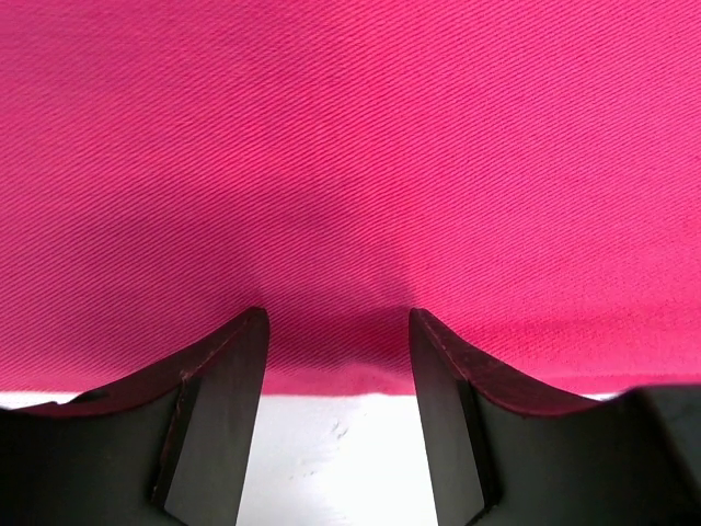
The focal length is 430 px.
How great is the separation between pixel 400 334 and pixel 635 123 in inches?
4.31

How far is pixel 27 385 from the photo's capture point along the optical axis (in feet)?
0.51

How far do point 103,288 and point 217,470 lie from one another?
8.4cm

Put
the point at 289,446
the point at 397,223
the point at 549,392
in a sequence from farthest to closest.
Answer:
the point at 289,446 > the point at 397,223 > the point at 549,392

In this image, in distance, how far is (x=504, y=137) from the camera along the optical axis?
0.471ft

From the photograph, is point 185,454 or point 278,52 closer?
point 185,454

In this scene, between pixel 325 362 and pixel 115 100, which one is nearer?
pixel 115 100

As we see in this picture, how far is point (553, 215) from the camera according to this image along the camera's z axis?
0.15 m

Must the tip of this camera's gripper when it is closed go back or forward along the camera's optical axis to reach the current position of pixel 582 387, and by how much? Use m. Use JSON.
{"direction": "forward", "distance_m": 0.026}

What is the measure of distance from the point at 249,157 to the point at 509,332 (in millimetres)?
116

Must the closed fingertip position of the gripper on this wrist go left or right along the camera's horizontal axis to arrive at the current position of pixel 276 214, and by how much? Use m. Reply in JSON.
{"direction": "left", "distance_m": 0.020}

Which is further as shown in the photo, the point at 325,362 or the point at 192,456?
the point at 325,362

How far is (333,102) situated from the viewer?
0.13m

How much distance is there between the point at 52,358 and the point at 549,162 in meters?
0.19

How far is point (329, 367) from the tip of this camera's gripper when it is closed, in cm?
2.6

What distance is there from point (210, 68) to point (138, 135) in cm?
3.1

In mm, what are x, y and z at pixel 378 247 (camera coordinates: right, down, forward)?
(9, -8, 151)

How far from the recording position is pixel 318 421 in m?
0.18

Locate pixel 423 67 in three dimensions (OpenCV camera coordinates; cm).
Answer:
(2.2, -6.3, 13.3)

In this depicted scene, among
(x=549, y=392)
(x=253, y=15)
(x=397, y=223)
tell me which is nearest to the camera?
(x=549, y=392)

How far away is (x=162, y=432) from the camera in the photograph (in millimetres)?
68

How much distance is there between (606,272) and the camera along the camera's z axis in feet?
0.54

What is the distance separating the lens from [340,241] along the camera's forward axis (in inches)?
5.87

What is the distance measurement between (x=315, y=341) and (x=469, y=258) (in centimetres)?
6.4

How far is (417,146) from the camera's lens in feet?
0.47

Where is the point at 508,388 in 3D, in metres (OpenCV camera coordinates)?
(0.028, 0.022, 0.078)

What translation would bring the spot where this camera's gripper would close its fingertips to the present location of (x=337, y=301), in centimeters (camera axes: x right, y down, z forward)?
(0.0, -0.4, 0.5)
